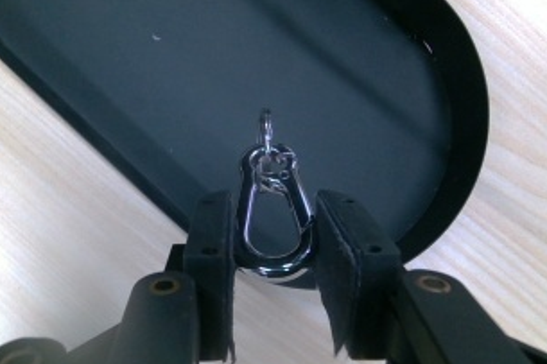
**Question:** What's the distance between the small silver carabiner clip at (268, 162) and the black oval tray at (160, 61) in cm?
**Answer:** 11.1 centimeters

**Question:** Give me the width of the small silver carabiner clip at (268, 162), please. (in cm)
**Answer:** 1.9 centimeters

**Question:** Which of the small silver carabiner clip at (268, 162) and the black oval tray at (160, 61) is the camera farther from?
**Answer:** The black oval tray

